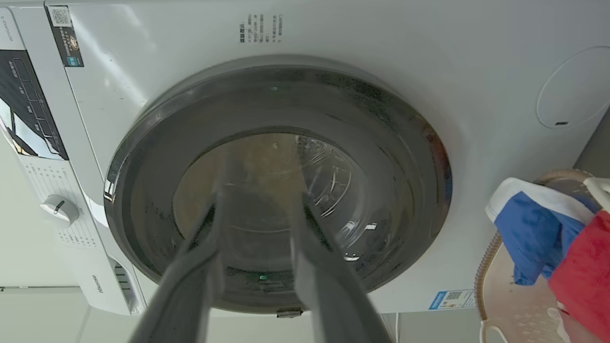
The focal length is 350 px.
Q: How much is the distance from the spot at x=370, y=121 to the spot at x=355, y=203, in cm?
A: Approx. 18.9 centimeters
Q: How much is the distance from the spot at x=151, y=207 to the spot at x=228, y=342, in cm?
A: Approx. 110.9 centimeters
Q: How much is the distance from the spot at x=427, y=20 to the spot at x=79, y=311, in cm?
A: Approx. 167.1 centimeters
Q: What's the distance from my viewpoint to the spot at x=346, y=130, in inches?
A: Approx. 16.9 inches
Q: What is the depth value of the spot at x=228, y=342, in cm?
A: Approx. 136.9 centimeters
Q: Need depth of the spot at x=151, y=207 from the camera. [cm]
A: Approx. 47.2 centimeters
